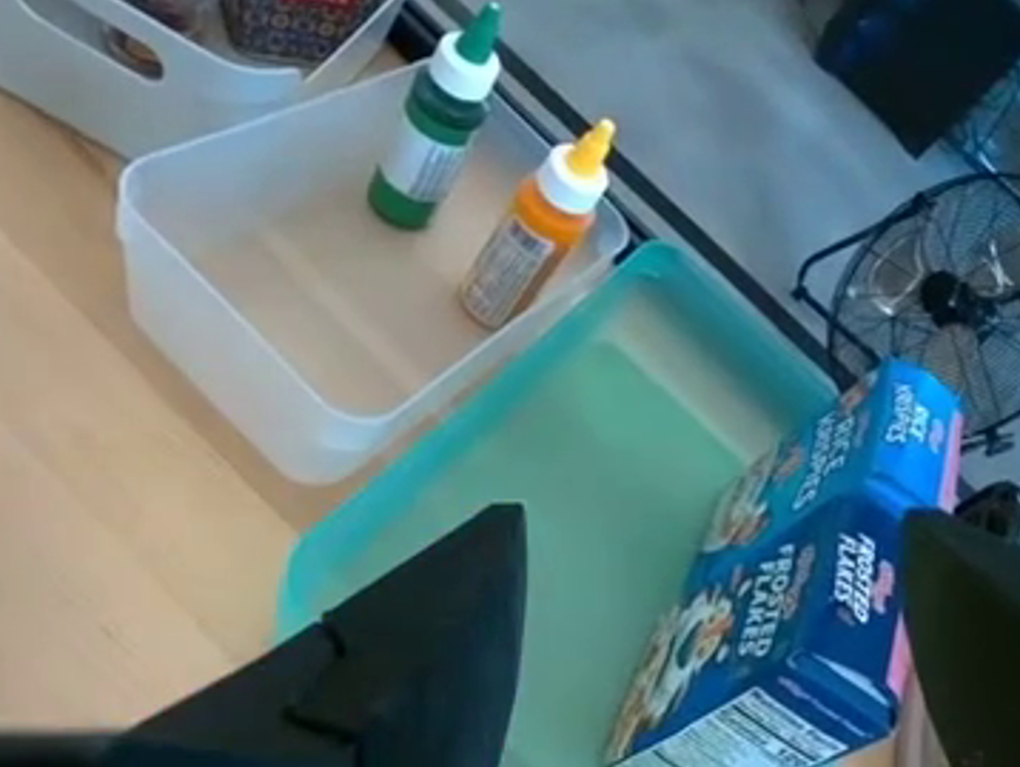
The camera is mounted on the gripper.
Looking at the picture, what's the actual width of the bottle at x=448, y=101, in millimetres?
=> ~32 mm
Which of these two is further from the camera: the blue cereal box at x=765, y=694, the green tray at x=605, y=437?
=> The green tray
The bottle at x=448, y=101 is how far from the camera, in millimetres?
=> ~399 mm
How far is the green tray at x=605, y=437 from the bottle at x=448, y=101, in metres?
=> ~0.168 m
